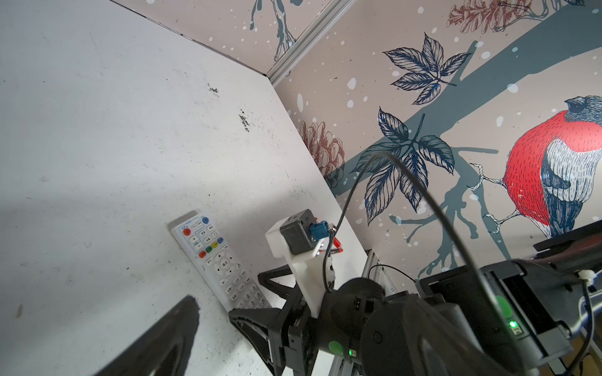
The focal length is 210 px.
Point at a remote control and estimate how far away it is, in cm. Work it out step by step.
Position in the image: (226, 276)
Endpoints: (204, 278), (236, 255)
Size in pixels = √((236 − 204)² + (278 − 255)²) = 39 px
Real size ≈ 5.3 cm
Depth = focal length × real size / size in pixels = 210 × 5.3 / 39 = 28.5 cm
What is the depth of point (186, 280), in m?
0.25
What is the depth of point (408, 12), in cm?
61.6
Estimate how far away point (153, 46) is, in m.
0.40
